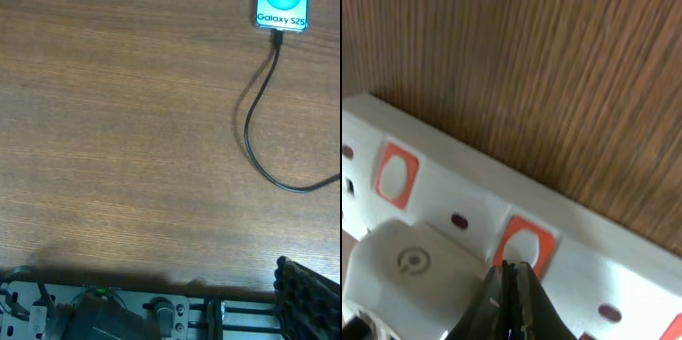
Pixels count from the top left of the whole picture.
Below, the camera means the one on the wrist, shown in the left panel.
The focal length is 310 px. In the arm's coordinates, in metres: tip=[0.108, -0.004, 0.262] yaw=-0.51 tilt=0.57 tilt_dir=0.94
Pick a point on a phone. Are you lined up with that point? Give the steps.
Phone: pixel (282, 13)
Where the gripper would land: (115, 223)
Gap right in the image ~ 0.214 m
Gap up in the image ~ 0.275 m
Image right, in the arm's axes = (cos(yaw), sin(yaw)) = (cos(-0.51), sin(-0.51)) = (0.873, -0.488)
Image up, in the arm's axes = (-sin(yaw), cos(yaw)) = (0.488, 0.873)
Move = gap right * image right + gap up * image up = 0.214 * (0.873, -0.488) + 0.275 * (0.488, 0.873) = (0.321, 0.136) m
New position = tip + move = (0.108, -0.004) + (0.321, 0.136) = (0.429, 0.132) m
Length of the move = sqrt(0.321**2 + 0.136**2) = 0.349 m
Lined up (within 0.02 m)? 0.349 >= 0.02, so no
